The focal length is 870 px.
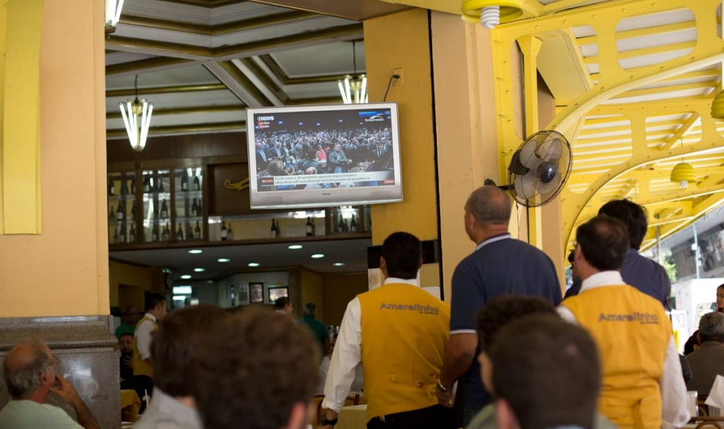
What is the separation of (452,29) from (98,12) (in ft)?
7.34

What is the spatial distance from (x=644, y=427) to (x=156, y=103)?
9.62 m

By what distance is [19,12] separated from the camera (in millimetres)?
3685

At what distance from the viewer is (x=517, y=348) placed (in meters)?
1.27

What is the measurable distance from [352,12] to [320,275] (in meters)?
11.7

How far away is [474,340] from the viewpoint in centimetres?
321

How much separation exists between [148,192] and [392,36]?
7507mm

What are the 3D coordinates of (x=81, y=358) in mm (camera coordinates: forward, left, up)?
(3680, 1188, -610)

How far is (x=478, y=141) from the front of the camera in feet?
17.6

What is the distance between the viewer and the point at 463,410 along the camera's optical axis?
355 centimetres

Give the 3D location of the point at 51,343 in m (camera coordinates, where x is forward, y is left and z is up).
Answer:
(3.63, 1.30, -0.54)

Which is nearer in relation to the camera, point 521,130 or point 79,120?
point 79,120

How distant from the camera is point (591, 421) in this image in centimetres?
126

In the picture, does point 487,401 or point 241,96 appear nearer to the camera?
point 487,401

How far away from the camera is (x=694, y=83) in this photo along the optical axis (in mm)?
8876

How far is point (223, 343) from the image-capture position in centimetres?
135

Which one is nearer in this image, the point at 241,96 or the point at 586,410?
the point at 586,410

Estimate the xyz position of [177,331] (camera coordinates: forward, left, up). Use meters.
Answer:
(1.97, 0.42, -0.26)

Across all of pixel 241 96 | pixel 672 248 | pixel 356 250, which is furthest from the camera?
pixel 672 248

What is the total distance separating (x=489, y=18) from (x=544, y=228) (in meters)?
4.90

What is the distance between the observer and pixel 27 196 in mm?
3755

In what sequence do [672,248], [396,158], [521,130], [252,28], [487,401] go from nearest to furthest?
[487,401] → [396,158] → [521,130] → [252,28] → [672,248]

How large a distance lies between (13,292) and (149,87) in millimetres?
7380
